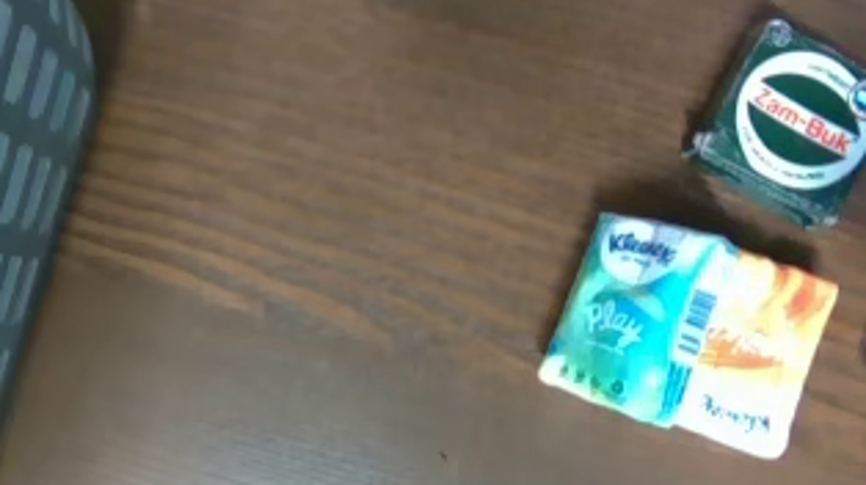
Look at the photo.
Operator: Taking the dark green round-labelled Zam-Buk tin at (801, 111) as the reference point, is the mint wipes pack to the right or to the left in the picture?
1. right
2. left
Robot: 2
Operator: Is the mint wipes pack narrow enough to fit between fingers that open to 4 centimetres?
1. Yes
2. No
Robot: 2
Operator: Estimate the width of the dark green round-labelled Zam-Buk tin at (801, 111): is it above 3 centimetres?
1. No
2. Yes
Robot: 2
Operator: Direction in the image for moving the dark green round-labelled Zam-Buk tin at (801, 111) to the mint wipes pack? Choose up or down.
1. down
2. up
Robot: 1
